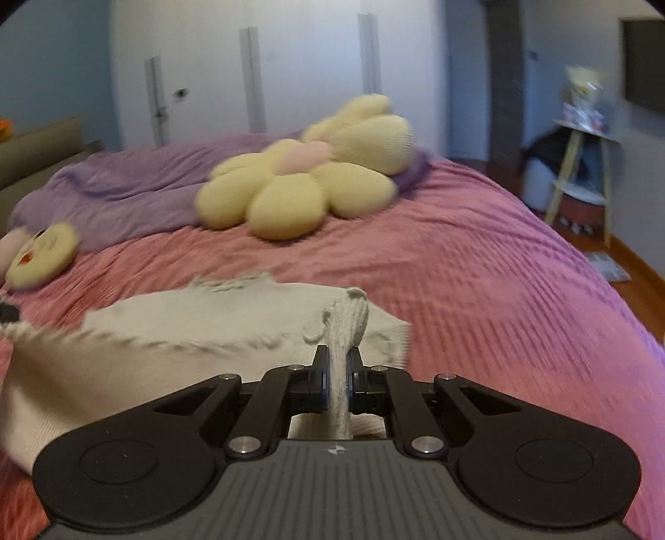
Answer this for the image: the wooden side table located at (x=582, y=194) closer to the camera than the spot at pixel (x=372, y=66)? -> Yes
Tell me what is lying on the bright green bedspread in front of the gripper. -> The bedspread is pink rather than green, and a cream knitted garment is lying on it.
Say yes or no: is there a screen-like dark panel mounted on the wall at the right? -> Yes, there is.
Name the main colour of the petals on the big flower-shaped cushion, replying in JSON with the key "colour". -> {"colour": "pale yellow"}
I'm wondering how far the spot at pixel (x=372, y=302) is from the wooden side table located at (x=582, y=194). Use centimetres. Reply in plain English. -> The wooden side table located at (x=582, y=194) and the spot at pixel (x=372, y=302) sit about 188.8 cm from each other.
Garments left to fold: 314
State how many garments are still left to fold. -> 314 garments
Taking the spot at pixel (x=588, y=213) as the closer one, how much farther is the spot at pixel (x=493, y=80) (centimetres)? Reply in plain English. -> Compared with the spot at pixel (x=588, y=213), the spot at pixel (x=493, y=80) is farther from the lens by 126.8 cm.
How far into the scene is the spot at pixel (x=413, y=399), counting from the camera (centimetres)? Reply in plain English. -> The distance between the lens and the spot at pixel (x=413, y=399) is 7.6 cm.
